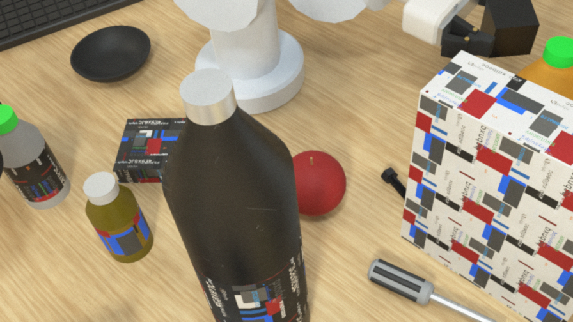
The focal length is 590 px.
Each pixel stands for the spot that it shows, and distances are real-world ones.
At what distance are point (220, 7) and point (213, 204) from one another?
331 mm

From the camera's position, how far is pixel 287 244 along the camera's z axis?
1.364ft

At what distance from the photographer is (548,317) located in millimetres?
526

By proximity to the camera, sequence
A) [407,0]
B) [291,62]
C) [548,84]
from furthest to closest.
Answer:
1. [291,62]
2. [407,0]
3. [548,84]

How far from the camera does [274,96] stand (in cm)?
72.6

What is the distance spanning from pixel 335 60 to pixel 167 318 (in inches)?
15.88

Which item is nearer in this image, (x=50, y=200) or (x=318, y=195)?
(x=318, y=195)

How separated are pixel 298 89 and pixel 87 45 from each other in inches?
12.05

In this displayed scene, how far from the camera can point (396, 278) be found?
22.15 inches

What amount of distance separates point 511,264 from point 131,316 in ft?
1.184

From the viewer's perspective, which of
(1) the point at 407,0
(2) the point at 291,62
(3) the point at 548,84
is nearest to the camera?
(3) the point at 548,84

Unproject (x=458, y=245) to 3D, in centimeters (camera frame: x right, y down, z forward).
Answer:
(16.0, 7.8, 55.2)

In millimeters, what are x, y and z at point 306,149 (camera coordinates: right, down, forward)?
(24, -14, 702)

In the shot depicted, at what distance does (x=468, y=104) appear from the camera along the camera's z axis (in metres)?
0.439

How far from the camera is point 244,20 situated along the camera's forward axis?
24.84 inches

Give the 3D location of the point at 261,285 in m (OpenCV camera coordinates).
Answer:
(-0.018, 0.091, 0.430)

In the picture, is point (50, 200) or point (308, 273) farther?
point (50, 200)

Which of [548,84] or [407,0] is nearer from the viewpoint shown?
[548,84]

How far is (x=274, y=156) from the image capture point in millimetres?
372

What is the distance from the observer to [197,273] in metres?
0.446

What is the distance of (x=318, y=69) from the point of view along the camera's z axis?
78.5cm

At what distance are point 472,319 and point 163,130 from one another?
398mm

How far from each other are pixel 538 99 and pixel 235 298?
267 mm
